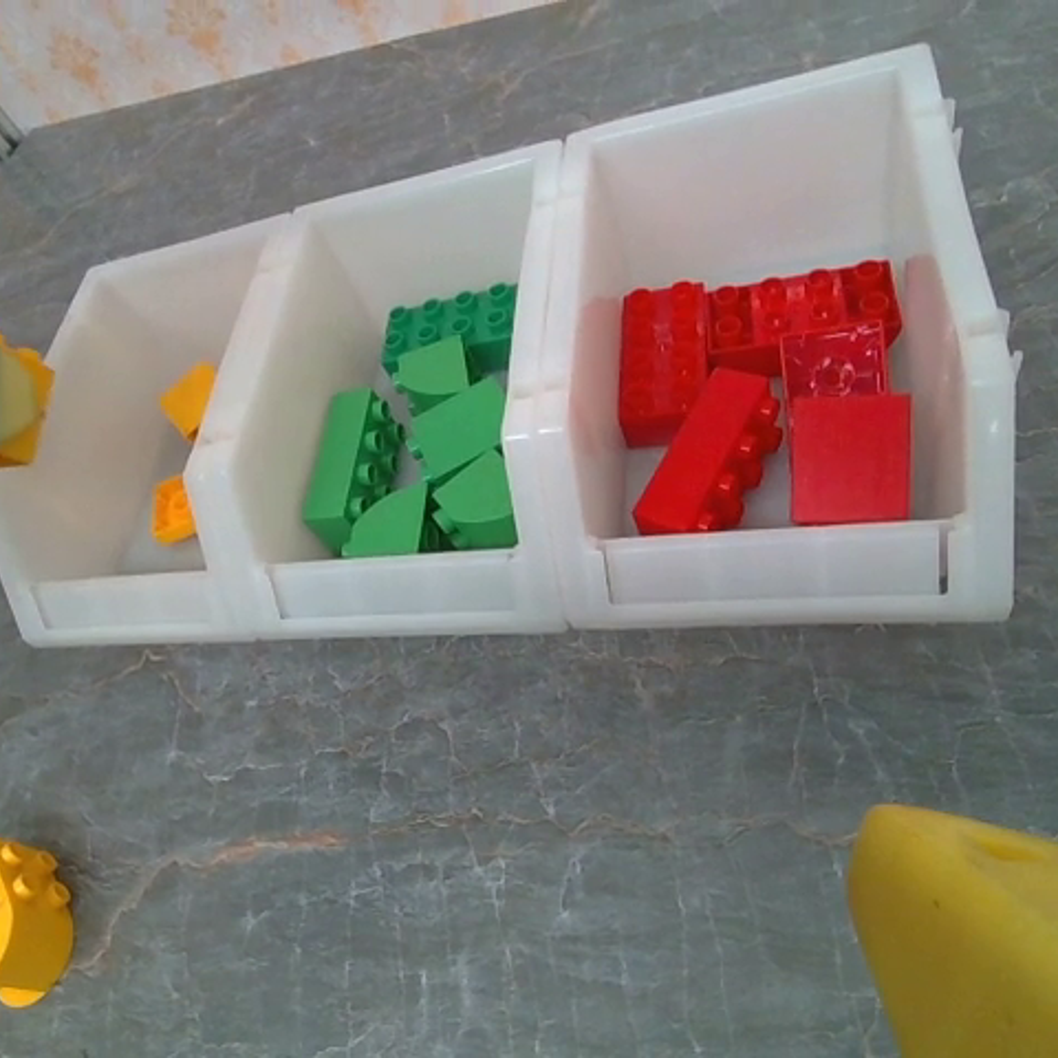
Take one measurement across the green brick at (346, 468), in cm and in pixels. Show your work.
Physical span ≈ 3.2 cm
Edge pixels: (316, 461), (391, 480)
Span in pixels = √((391 − 316)² + (480 − 461)²) = 77 px
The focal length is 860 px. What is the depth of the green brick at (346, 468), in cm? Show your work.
Distance from the camera = focal length × physical span / span in pixels = 860 × 3.2 / 77 = 35.7 cm
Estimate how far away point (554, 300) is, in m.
0.278
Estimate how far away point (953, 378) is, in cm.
22.5
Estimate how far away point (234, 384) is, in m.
0.323
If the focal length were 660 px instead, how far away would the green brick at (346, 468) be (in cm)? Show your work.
Distance from the camera = focal length × physical span / span in pixels = 660 × 3.2 / 77 = 27.4 cm
